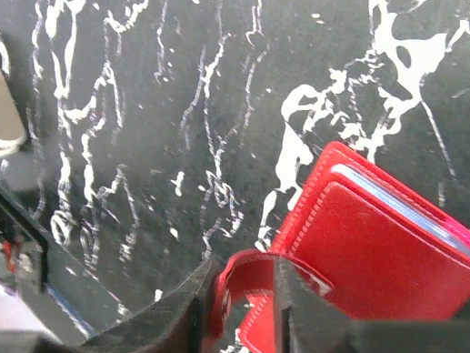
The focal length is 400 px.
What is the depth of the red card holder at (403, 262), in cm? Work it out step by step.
Real size: about 6.9 cm
Opposite edges: (300, 198), (459, 307)
Apparent size = sqrt((459 - 300)^2 + (307 - 198)^2) = 193 px
Depth = focal length * real size / apparent size = 400 * 6.9 / 193 = 14.3 cm
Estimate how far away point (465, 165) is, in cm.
14.7
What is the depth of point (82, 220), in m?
0.325
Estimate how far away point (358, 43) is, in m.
0.159
